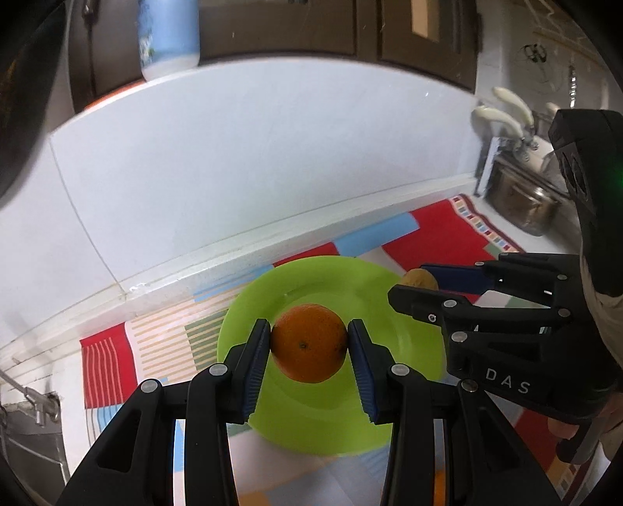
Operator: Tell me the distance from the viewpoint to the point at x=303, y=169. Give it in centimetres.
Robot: 25.5
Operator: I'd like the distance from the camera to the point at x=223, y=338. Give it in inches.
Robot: 8.4
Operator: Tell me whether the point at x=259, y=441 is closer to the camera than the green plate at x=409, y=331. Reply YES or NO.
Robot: YES
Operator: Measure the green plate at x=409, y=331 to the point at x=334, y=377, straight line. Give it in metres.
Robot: 0.090
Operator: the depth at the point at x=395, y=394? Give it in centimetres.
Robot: 6.8
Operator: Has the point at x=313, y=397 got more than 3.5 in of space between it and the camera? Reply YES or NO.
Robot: YES
